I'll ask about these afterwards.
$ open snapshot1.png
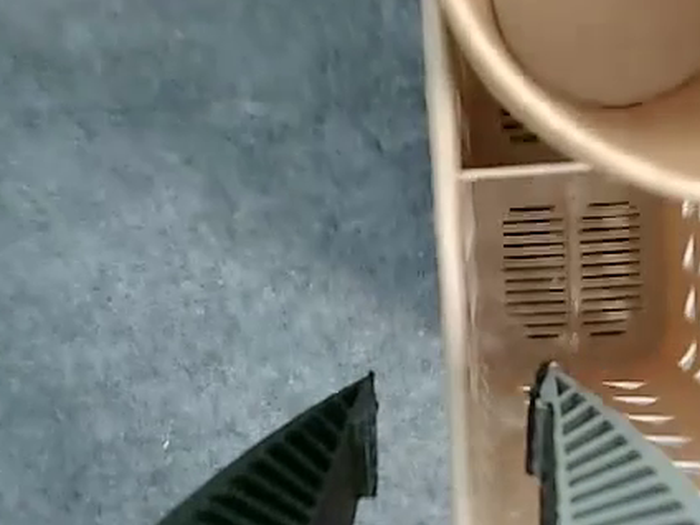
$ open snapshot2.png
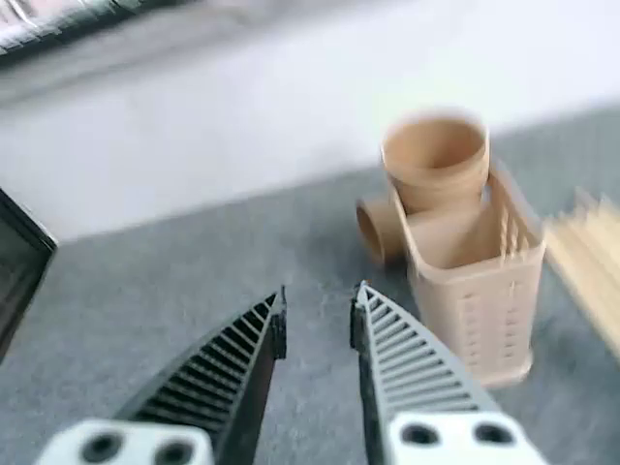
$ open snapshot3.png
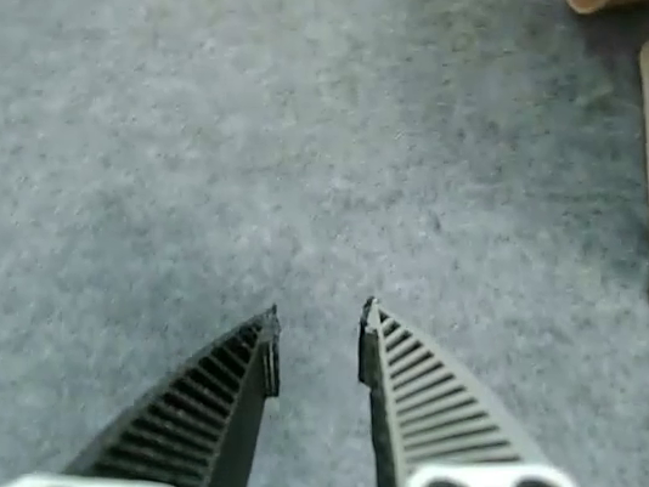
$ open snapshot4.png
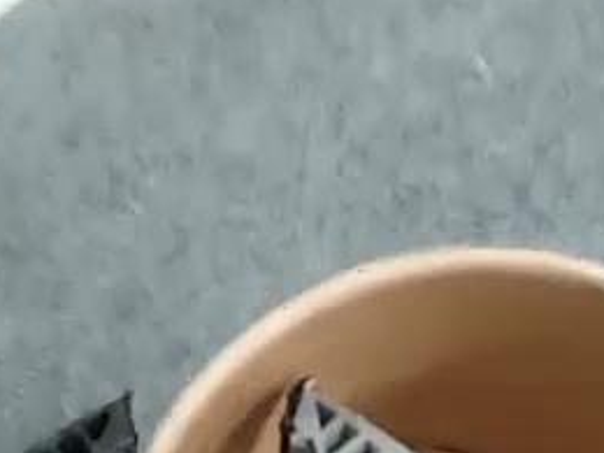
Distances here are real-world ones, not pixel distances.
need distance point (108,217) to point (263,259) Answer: approximately 5.7 cm
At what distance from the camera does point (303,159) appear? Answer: approximately 35.1 cm
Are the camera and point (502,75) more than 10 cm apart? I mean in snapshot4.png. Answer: yes
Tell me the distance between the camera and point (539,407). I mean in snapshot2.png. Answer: approximately 31.9 cm
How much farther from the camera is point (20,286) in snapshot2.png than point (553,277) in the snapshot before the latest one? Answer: 41.4 cm
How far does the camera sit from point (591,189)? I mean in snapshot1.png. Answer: approximately 24.3 cm
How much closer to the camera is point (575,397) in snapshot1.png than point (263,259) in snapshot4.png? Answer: 21.7 cm
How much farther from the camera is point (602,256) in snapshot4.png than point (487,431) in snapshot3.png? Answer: 23.1 cm
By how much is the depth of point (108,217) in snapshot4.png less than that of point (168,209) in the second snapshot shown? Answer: 27.7 cm
